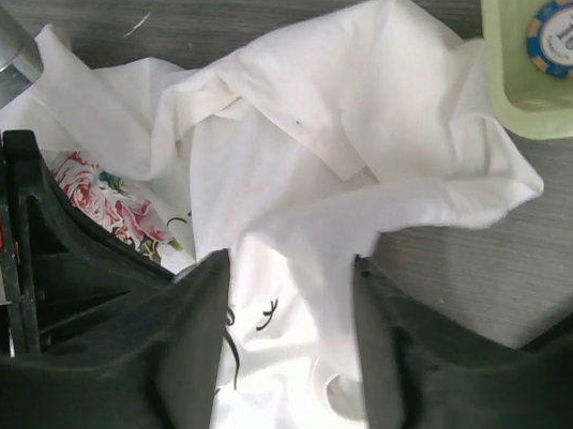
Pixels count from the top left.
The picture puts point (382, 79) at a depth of 10 inches.
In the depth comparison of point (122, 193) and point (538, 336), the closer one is point (538, 336).
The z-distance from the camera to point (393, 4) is 9 inches.
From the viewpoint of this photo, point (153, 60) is 12 inches away.
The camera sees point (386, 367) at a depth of 4 inches.
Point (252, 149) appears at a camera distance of 11 inches.
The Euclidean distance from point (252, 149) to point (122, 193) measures 4 inches.
